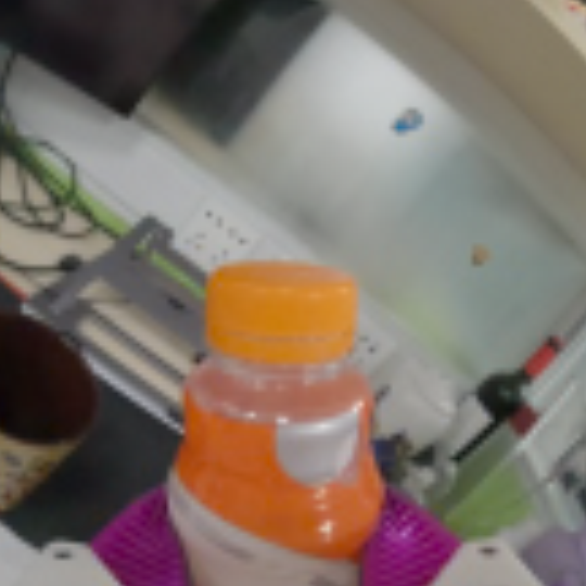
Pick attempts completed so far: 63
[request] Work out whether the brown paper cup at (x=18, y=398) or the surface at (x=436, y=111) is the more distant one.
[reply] The surface at (x=436, y=111) is more distant.
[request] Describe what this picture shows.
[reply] A gripper with purple fingers is at a bottle of orange drink, with a cluttered desk, a cup, a dark screen, cables and wall sockets behind it.
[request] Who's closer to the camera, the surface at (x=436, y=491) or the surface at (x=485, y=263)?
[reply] I'd say the surface at (x=436, y=491).
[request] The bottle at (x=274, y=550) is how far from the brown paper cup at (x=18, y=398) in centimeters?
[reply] It's about 23.3 cm.
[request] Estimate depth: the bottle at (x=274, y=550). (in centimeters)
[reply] About 9.4 cm from the camera.
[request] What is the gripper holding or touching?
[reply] The gripper's purple ridged fingers are around a bottle of orange liquid.
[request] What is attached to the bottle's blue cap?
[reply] The bottle's cap is orange, not blue, and nothing appears to be attached to it.
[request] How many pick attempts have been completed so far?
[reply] So far, 63 pick attempts have been completed.
